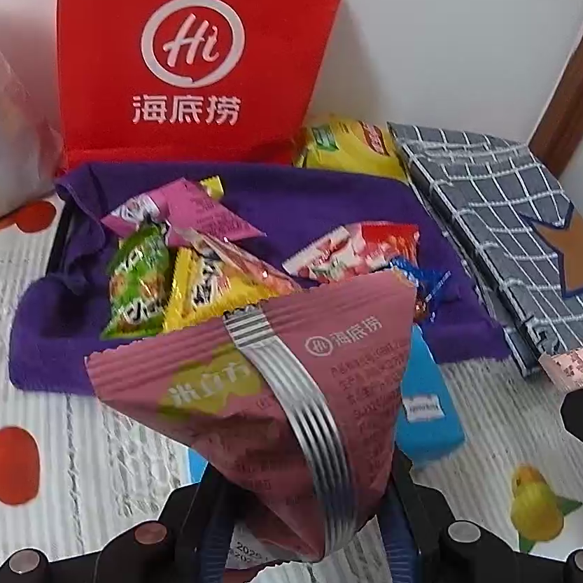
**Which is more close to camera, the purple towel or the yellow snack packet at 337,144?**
Of the two, the purple towel and the yellow snack packet at 337,144, the one nearest the camera is the purple towel.

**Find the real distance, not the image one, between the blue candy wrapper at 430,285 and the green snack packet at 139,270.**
distance from the blue candy wrapper at 430,285 to the green snack packet at 139,270 is roughly 223 mm

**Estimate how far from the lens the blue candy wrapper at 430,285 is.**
Along the camera's viewing axis, the blue candy wrapper at 430,285 is 339 mm out.

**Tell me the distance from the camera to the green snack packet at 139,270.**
The camera depth at the green snack packet at 139,270 is 259 mm.

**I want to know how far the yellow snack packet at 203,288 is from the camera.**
Relative to the camera, the yellow snack packet at 203,288 sits at a depth of 263 mm.

